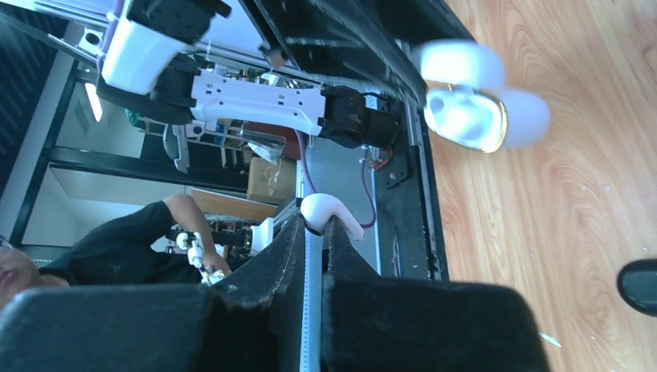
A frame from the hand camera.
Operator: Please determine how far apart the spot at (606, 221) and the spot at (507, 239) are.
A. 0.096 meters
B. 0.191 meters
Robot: A. 0.096 meters
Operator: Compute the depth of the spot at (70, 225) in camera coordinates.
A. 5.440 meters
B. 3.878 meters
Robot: B. 3.878 meters
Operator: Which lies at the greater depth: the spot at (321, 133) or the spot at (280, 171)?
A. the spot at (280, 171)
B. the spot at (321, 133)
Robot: A. the spot at (280, 171)
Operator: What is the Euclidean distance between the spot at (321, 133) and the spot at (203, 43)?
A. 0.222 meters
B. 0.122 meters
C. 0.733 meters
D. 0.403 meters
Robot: D. 0.403 meters
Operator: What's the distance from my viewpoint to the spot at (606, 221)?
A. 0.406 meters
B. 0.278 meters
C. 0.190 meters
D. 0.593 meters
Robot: B. 0.278 meters
